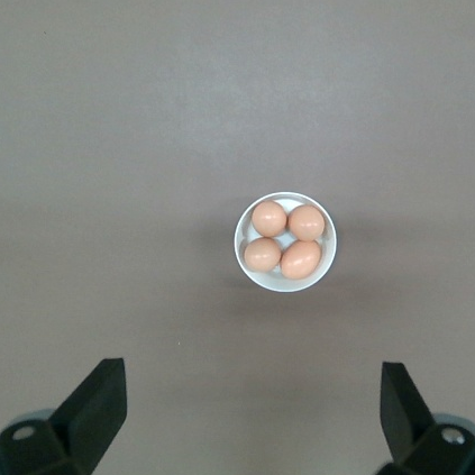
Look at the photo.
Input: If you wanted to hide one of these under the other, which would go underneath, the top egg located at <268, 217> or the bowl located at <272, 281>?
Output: the top egg
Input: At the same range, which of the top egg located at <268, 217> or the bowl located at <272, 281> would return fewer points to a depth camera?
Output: the top egg
